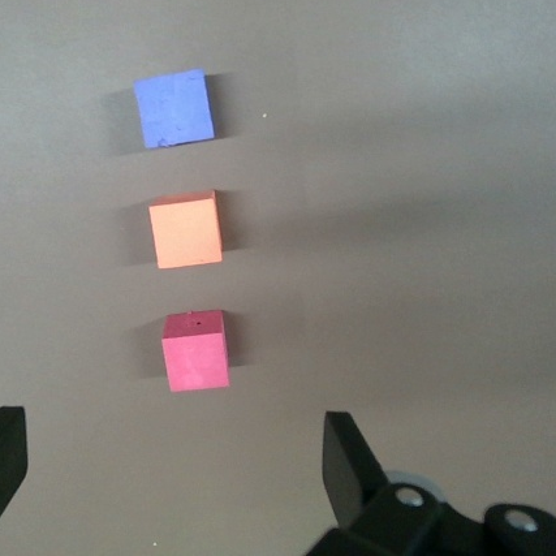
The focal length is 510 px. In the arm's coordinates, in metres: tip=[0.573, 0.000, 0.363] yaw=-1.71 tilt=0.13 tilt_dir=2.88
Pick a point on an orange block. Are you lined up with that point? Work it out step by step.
Orange block: at (186, 232)
Spot straight below the gripper: (201, 245)
Offset right in the image ≈ -0.013 m
Offset up in the image ≈ 0.012 m
Image right, in the arm's axes = (cos(yaw), sin(yaw)) = (cos(-1.71), sin(-1.71)) = (-0.139, -0.990)
Image up, in the arm's axes = (-sin(yaw), cos(yaw)) = (0.990, -0.139)
Move = offset right × image right + offset up × image up = -0.013 × (-0.139, -0.990) + 0.012 × (0.990, -0.139) = (0.014, 0.011) m
Target = tip + move = (0.573, 0.000) + (0.014, 0.011) = (0.587, 0.011) m
Distance to move = √(0.014² + 0.011²) = 0.018 m
Lined up (within 0.02 m)? 0.018 < 0.02, so yes
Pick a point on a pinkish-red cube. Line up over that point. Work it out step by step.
Pinkish-red cube: at (194, 350)
Spot straight below the gripper: (201, 245)
Offset right in the image ≈ -0.009 m
Offset up in the image ≈ -0.108 m
Image right, in the arm's axes = (cos(yaw), sin(yaw)) = (cos(-1.71), sin(-1.71)) = (-0.139, -0.990)
Image up, in the arm's axes = (-sin(yaw), cos(yaw)) = (0.990, -0.139)
Move = offset right × image right + offset up × image up = -0.009 × (-0.139, -0.990) + (-0.108) × (0.990, -0.139) = (-0.106, 0.024) m
Target = tip + move = (0.573, 0.000) + (-0.106, 0.024) = (0.467, 0.024) m
Distance to move = √((-0.106)² + 0.024²) = 0.109 m
Lined up already (within 0.02 m)? 0.109 ≥ 0.02, so no
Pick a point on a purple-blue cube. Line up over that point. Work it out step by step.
Purple-blue cube: at (172, 108)
Spot straight below the gripper: (201, 245)
Offset right in the image ≈ -0.022 m
Offset up in the image ≈ 0.122 m
Image right, in the arm's axes = (cos(yaw), sin(yaw)) = (cos(-1.71), sin(-1.71)) = (-0.139, -0.990)
Image up, in the arm's axes = (-sin(yaw), cos(yaw)) = (0.990, -0.139)
Move = offset right × image right + offset up × image up = -0.022 × (-0.139, -0.990) + 0.122 × (0.990, -0.139) = (0.124, 0.005) m
Target = tip + move = (0.573, 0.000) + (0.124, 0.005) = (0.697, 0.005) m
Distance to move = √(0.124² + 0.005²) = 0.124 m
Lined up already (within 0.02 m)? 0.124 ≥ 0.02, so no
